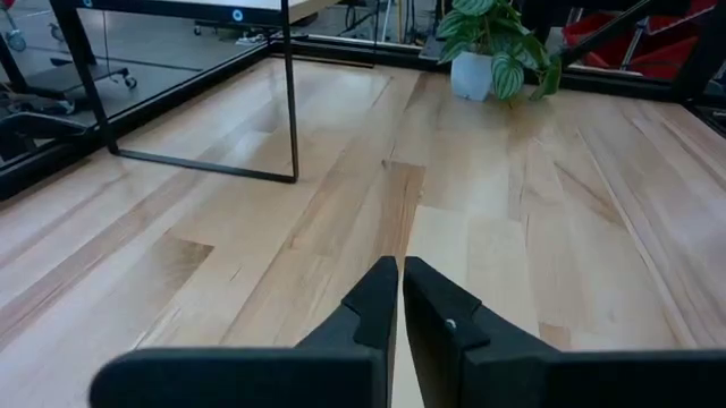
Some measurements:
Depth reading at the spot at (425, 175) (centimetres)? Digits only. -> 37.1
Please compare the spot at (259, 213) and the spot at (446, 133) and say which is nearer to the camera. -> spot at (259, 213)
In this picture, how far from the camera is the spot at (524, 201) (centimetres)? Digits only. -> 34.3
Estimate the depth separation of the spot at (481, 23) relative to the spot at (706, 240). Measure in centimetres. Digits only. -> 20.9
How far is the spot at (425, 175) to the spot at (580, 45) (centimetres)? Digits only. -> 55.3
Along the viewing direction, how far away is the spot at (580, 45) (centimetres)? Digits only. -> 69.7
